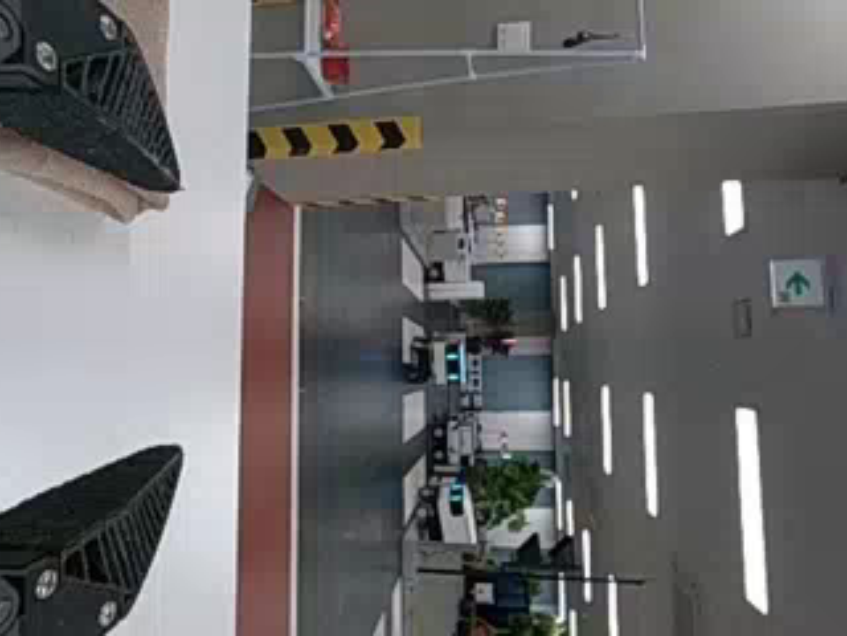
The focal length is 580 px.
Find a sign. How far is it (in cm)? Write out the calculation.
Location: (798, 292)
Opposite edges: (799, 261), (799, 306)
Span in pixels = 306 - 261 = 45 px
Actual span ≈ 21.9 cm
Distance from the camera = focal length × actual span / span in pixels = 580 × 21.9 / 45 = 282.3 cm
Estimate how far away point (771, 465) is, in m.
3.406
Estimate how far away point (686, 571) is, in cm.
500.2
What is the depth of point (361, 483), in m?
4.602
